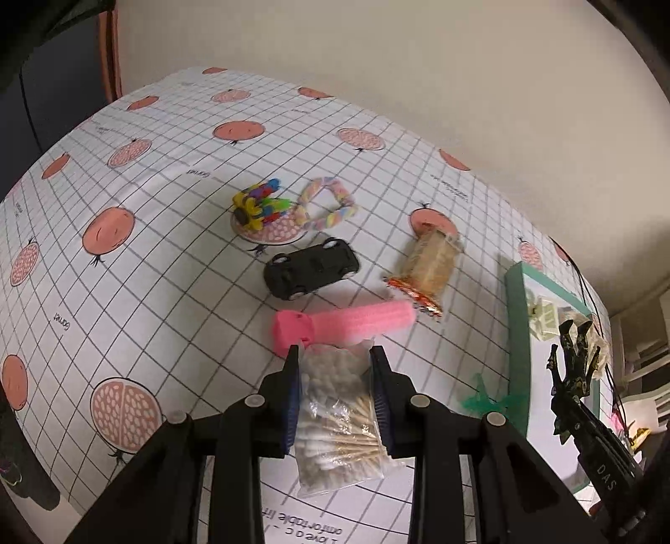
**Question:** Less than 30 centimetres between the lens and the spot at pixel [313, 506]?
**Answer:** Yes.

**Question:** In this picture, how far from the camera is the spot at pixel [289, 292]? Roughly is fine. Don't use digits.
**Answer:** Eighteen centimetres.

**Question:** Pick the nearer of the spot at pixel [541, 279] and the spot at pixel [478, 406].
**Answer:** The spot at pixel [478, 406].

